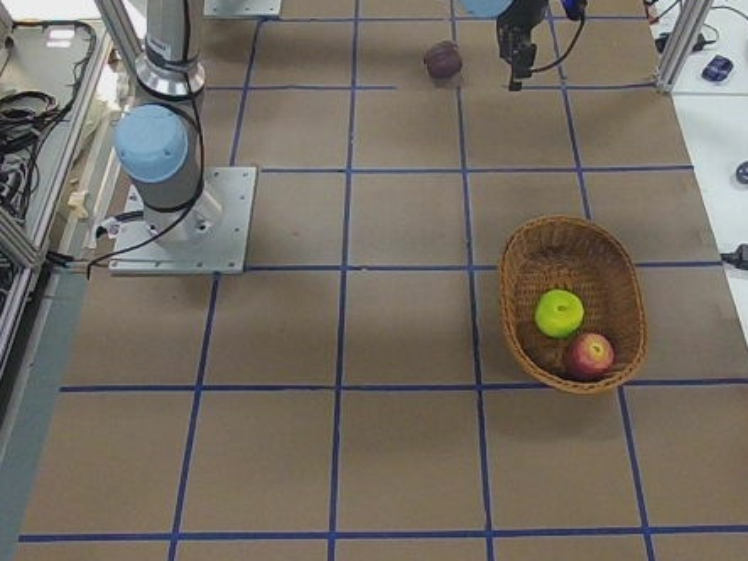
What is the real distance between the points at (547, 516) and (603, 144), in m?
0.79
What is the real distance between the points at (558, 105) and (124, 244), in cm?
96.2
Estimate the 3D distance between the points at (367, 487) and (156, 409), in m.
0.38
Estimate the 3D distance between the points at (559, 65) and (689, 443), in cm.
90.0
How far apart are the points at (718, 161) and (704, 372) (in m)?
0.59
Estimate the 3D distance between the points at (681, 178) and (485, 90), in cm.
46.5
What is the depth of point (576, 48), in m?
1.49
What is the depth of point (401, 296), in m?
1.15
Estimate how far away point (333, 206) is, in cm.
125.6
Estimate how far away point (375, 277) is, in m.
1.18
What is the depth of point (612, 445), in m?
1.01
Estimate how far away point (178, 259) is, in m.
1.18
